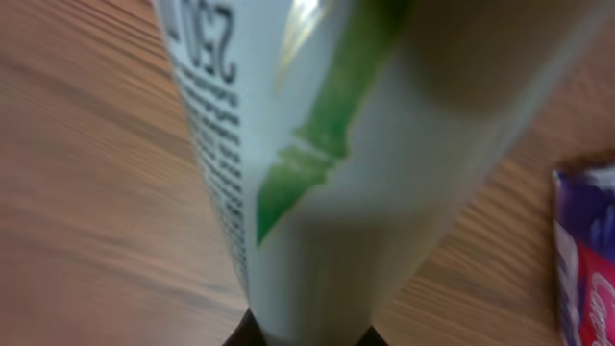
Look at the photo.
depth from camera for the spot at pixel column 109, row 128
Reply in plain English.
Answer:
It's 19.1 cm away.
Tell me if the spot at pixel column 89, row 57 is beyond 10 cm from the camera. Write 1 for yes and 0 for no.
Answer:
1
From where the camera is, is the spot at pixel column 481, row 261 the more distant one compared to the spot at pixel column 42, row 316? Write 1 for yes and 0 for no.
Answer:
0
Please estimate how far the spot at pixel column 514, row 157 lies from the spot at pixel column 498, row 267. Reply in plain English.
Answer:
I'd say 6.8 cm.
is the spot at pixel column 427, row 285 nearer to camera compared to the spot at pixel column 514, row 157
Write 1 for yes and 0 for no.
Answer:
0
